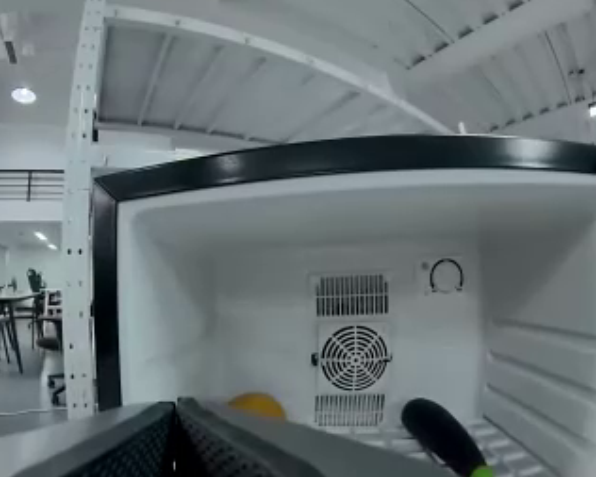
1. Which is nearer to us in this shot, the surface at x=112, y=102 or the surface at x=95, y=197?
the surface at x=95, y=197
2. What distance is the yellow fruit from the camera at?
32.0 centimeters
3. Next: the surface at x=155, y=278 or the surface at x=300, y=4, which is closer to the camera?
the surface at x=155, y=278
